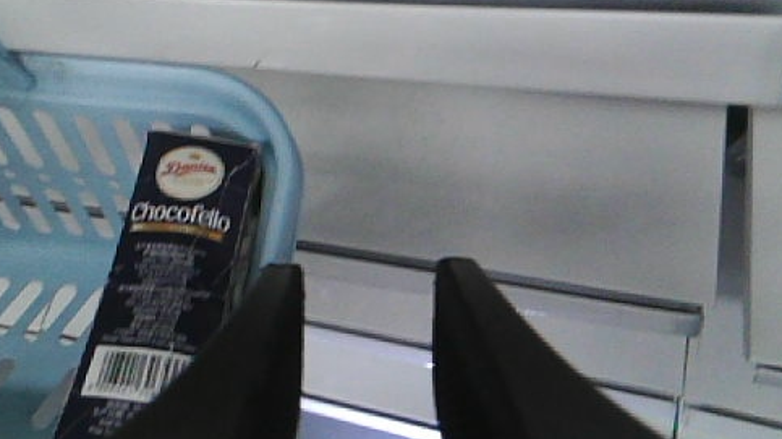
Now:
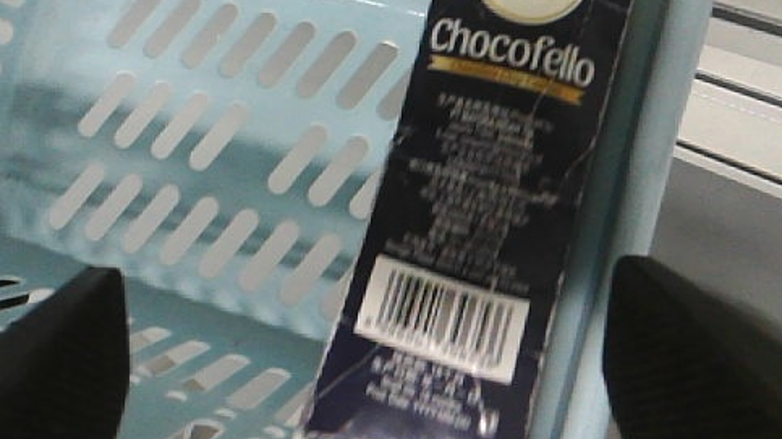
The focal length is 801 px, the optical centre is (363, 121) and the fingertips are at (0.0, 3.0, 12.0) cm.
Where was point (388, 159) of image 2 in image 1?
[104, 290]
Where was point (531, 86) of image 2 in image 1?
[191, 232]
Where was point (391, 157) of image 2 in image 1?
[106, 287]
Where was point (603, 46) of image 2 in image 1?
[234, 210]
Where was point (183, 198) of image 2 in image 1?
out of view
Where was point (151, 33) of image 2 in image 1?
out of view
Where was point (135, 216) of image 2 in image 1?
out of view
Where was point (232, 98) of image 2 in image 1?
[1, 354]
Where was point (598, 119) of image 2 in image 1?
[234, 249]
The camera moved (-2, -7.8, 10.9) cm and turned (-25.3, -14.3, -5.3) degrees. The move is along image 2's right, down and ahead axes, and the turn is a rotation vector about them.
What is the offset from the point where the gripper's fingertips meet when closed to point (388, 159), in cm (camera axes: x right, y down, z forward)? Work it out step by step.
Same point in image 1: (104, 290)
Lens distortion: small
With the camera's turn undone = (104, 290) rotated by (25.3, 14.3, 5.3) degrees = (316, -85)
Shift in y = -85 − 159 = -244 px
Pixels from centre = -85 − 121 = -206 px
Depth = (focal length × move down − pixels from centre × move ahead) ÷ shift = (801 × (-7.8) − (-206) × 10.9) ÷ (-244) = (-6247.8 − (-2245.4)) ÷ (-244) = -4002.4 ÷ (-244) = 16.4 cm
Right of the camera = (x − centre x) × depth ÷ focal length = (388 − 363) × 16.4 ÷ 801 = 0.5 cm
Down from the camera = (y − centre y) × depth ÷ focal length = (159 − 121) × 16.4 ÷ 801 = 0.8 cm
From the fingertips = (right, down, depth) − fingertips = (0.5, 0.8, 16.4) − (0.0, 3.0, 12.0) = (0.5, -2.2, 4.4) cm
Would the fingertips close on that exact spot? no
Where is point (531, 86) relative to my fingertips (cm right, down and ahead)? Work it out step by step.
Same point in image 1: (191, 232)
Lens distortion: small
With the camera's turn undone = (191, 232) rotated by (25.3, 14.3, 5.3) degrees = (401, -138)
Shift in y = -138 − 86 = -224 px
Pixels from centre = -138 − 121 = -259 px
Depth = (focal length × move down − pixels from centre × move ahead) ÷ shift = (801 × (-7.8) − (-259) × 10.9) ÷ (-224) = (-6247.8 − (-2823.1)) ÷ (-224) = -3424.7 ÷ (-224) = 15.3 cm
Right of the camera = (x − centre x) × depth ÷ focal length = (531 − 363) × 15.3 ÷ 801 = 3.2 cm
Down from the camera = (y − centre y) × depth ÷ focal length = (86 − 121) × 15.3 ÷ 801 = -0.7 cm
From the fingertips = (right, down, depth) − fingertips = (3.2, -0.7, 15.3) − (0.0, 3.0, 12.0) = (3.2, -3.7, 3.3) cm
Would the fingertips close on that exact spot? no
